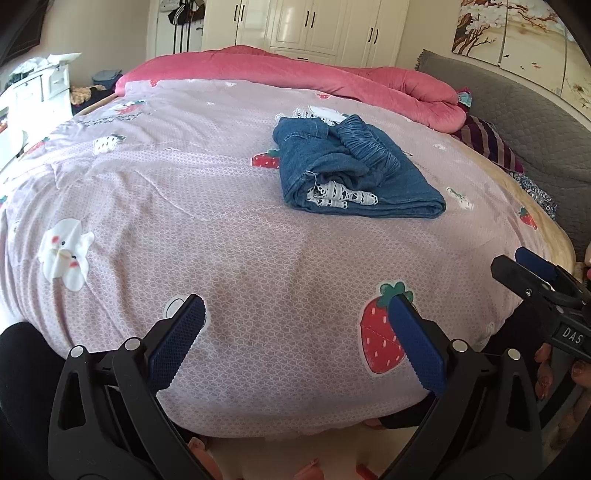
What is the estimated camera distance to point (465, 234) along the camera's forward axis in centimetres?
22.6

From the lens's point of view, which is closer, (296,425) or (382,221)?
(296,425)

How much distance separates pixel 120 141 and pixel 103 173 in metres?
0.113

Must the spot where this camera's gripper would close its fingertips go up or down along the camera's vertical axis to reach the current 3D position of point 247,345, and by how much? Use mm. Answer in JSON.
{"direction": "down", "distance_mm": 35}

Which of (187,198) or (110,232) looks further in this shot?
(187,198)

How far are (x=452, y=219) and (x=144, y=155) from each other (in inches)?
16.44

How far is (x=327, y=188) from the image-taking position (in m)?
0.207

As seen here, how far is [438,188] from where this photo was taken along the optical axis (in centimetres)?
30.0

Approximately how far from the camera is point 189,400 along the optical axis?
10.8 cm

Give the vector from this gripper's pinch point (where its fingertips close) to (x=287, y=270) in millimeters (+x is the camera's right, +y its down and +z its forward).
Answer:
(-5, -9, 32)

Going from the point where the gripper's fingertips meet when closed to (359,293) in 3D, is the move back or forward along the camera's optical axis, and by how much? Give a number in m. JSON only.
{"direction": "forward", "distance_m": 0.030}

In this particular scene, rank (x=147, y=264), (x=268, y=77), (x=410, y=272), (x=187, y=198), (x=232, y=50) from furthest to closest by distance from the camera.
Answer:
(x=232, y=50) → (x=268, y=77) → (x=187, y=198) → (x=410, y=272) → (x=147, y=264)

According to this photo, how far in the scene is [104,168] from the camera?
0.215 meters

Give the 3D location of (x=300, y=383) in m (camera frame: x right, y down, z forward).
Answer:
(0.004, 0.097, 0.126)

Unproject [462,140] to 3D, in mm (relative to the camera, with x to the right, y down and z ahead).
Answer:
(811, -458, 806)

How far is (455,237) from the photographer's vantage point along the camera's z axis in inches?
8.57

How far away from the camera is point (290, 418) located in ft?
0.397

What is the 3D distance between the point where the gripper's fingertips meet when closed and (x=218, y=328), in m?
0.055

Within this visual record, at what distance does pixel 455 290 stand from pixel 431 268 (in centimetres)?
3.6

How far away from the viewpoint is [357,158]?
21.8cm

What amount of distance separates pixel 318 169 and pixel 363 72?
1172 mm

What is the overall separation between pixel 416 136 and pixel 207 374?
654 mm

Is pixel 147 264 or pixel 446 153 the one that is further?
pixel 446 153

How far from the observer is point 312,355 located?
13.4 cm

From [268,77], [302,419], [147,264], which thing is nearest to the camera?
[302,419]

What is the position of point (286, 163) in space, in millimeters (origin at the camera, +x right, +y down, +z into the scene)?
(-7, -65, 198)

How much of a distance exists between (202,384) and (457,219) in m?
0.325
